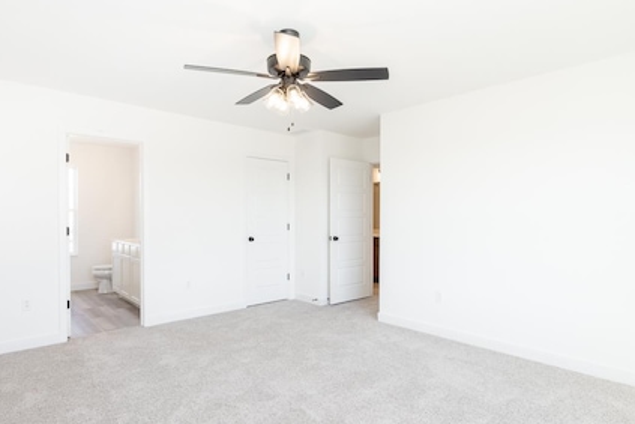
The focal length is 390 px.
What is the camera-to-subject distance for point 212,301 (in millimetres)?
5013

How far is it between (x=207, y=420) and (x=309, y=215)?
3537 millimetres

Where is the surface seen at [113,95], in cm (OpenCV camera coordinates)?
(-210, -119, 407)

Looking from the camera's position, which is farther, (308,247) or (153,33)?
(308,247)

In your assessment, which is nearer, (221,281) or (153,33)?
(153,33)

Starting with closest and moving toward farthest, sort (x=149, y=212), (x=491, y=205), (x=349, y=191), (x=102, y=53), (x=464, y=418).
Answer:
(x=464, y=418) < (x=102, y=53) < (x=491, y=205) < (x=149, y=212) < (x=349, y=191)

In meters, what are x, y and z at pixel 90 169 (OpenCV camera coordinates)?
(-3.96, -0.73, 6.85)

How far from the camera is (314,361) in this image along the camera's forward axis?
3.35 metres

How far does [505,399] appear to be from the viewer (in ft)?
8.72

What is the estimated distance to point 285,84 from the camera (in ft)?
8.78

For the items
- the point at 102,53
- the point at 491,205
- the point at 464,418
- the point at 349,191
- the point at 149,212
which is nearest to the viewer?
the point at 464,418

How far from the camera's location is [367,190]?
5883mm

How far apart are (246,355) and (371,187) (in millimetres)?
3301

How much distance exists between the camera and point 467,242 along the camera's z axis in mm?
3895

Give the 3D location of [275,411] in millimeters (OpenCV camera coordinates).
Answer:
(-275, 1304, 2490)

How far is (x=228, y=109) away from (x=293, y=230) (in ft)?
6.85

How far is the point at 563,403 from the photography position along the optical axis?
102 inches

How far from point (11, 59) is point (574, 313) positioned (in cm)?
500

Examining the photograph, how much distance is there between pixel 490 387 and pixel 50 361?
365 cm

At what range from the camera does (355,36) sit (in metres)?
2.70

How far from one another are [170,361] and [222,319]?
1363 millimetres

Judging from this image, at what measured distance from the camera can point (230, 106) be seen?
4.40 meters

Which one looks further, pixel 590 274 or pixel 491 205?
pixel 491 205
